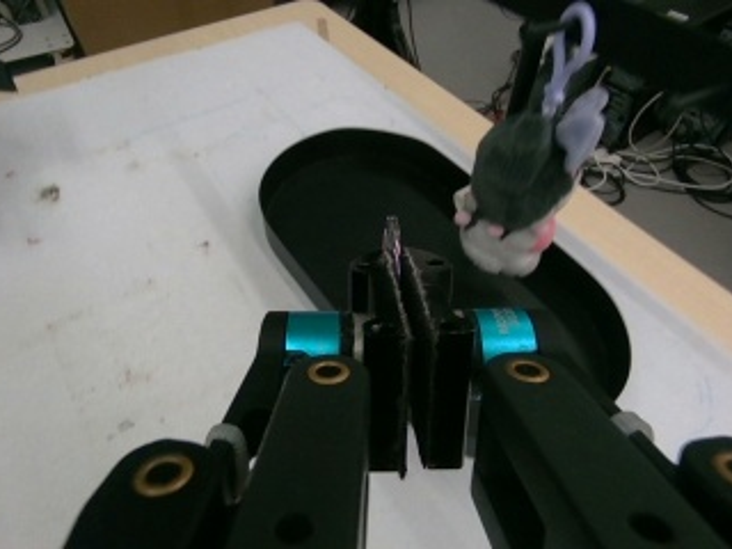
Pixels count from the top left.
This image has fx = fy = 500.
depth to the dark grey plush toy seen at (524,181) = 25 centimeters
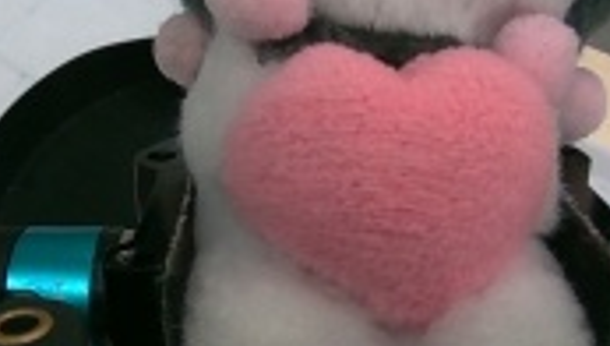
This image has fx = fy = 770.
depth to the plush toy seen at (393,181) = 7 centimeters
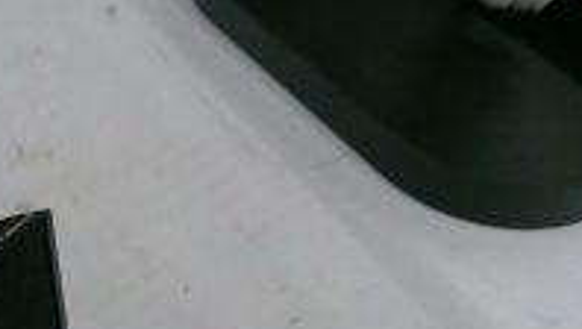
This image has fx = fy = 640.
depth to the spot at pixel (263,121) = 31 centimeters
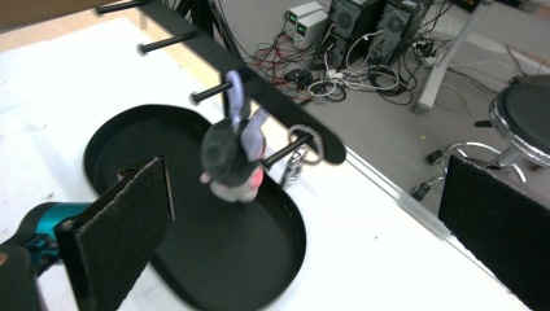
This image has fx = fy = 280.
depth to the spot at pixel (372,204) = 38 centimeters
